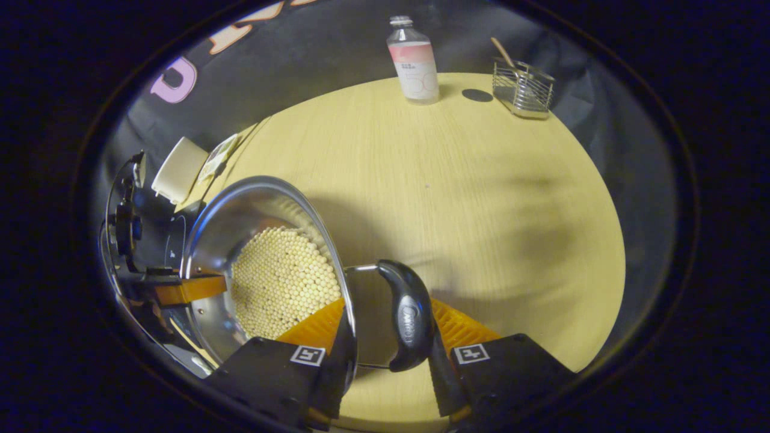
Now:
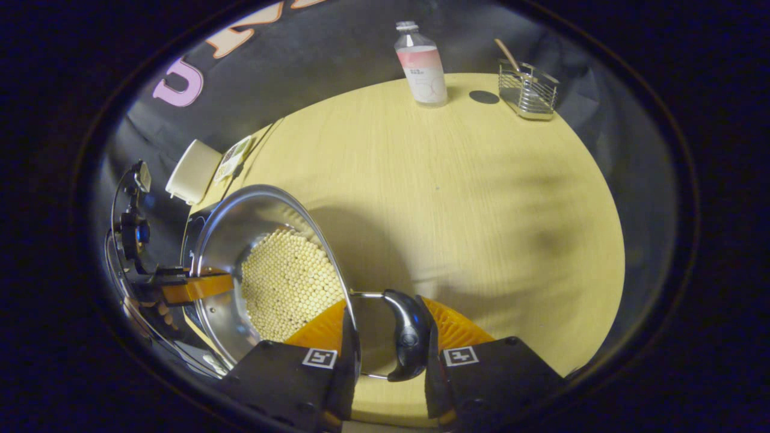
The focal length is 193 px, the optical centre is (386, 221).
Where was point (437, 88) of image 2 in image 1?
[429, 84]
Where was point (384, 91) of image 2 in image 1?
[373, 88]
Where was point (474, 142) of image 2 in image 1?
[466, 139]
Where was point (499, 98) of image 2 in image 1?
[493, 97]
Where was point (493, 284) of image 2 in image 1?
[489, 289]
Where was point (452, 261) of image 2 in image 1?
[444, 264]
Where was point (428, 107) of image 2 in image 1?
[419, 104]
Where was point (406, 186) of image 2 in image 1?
[393, 184]
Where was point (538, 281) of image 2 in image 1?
[537, 284]
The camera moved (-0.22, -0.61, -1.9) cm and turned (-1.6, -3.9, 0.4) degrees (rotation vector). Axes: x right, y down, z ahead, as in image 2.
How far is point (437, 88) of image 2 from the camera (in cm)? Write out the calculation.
Match in image 1: (429, 84)
Lens distortion: too large to triangulate
Depth by eye: about 23.0 cm
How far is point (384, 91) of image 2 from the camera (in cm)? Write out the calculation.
Match in image 1: (373, 88)
Lens distortion: too large to triangulate
Depth by eye: about 33.1 cm
